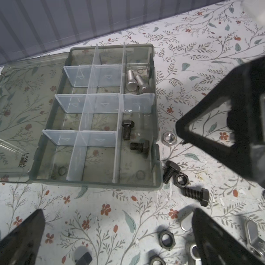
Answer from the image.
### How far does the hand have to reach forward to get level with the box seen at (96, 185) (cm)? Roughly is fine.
About 10 cm.

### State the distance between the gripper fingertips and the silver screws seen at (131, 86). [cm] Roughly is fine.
Distance is 28 cm.

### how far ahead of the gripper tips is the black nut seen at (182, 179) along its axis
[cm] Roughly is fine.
The black nut seen at (182, 179) is 13 cm ahead.

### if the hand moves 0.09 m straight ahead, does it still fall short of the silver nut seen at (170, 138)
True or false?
True.

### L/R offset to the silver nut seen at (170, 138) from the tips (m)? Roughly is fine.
0.10 m right or so.

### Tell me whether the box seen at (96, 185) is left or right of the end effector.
Confirmed: left.

